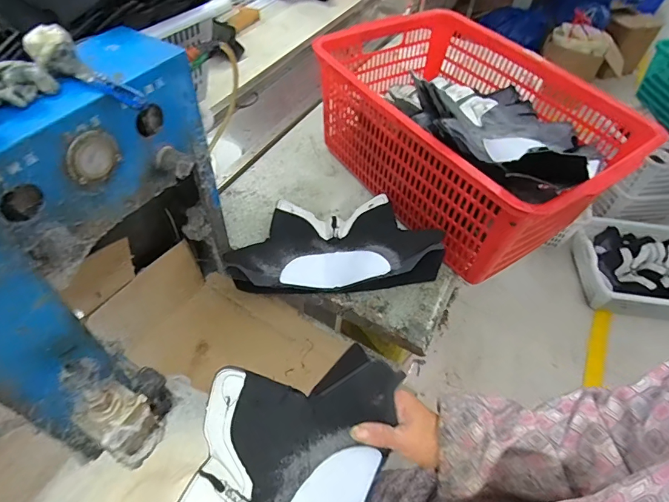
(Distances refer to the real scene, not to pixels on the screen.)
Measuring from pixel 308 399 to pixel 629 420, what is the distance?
0.943ft

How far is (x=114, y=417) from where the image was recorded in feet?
0.95

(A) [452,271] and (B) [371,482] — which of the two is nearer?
(B) [371,482]

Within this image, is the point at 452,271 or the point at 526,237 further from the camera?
the point at 452,271

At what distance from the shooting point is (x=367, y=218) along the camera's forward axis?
771 mm

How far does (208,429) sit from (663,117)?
85.57 inches

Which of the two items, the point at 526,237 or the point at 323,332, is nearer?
the point at 526,237

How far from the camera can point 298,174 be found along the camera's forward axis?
3.004ft

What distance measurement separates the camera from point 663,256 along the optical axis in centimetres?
160.7

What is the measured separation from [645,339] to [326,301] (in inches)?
54.44

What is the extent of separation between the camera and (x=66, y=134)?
1.320 feet

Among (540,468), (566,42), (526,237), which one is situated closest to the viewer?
(540,468)

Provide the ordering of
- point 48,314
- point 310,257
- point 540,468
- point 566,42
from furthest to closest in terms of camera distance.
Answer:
1. point 566,42
2. point 310,257
3. point 540,468
4. point 48,314

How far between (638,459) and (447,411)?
0.15 m

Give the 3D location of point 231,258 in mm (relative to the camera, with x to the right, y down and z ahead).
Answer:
(-178, 13, 710)

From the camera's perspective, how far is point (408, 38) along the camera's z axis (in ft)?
3.35

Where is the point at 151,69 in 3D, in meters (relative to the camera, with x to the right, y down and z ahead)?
(-0.207, -0.205, 0.464)

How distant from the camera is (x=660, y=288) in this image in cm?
150.1

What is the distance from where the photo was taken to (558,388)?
1.37 metres

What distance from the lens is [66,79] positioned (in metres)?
0.42

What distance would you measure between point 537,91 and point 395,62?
391 millimetres

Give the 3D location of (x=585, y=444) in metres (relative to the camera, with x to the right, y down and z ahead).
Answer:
(0.219, 0.169, 0.359)

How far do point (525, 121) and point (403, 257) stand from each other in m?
0.39
